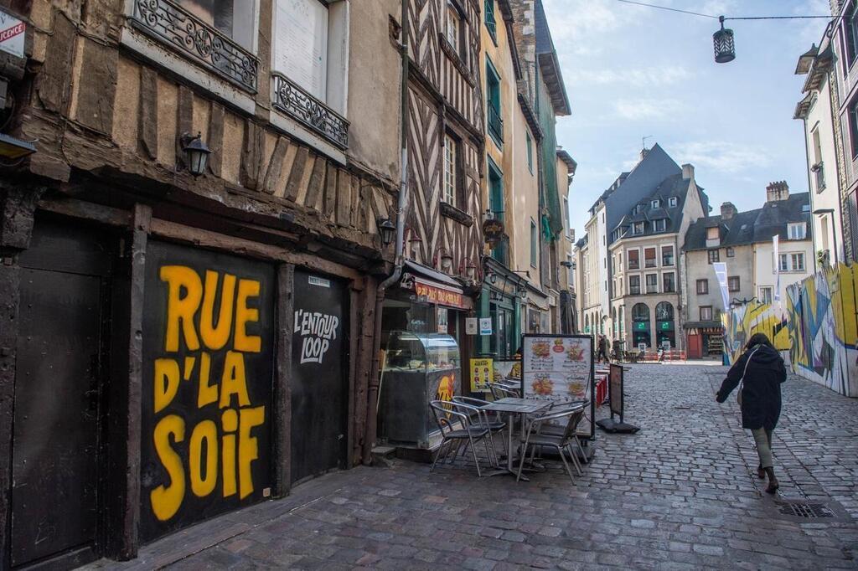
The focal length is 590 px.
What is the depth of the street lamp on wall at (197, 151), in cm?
387.7
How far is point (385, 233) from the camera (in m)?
6.73
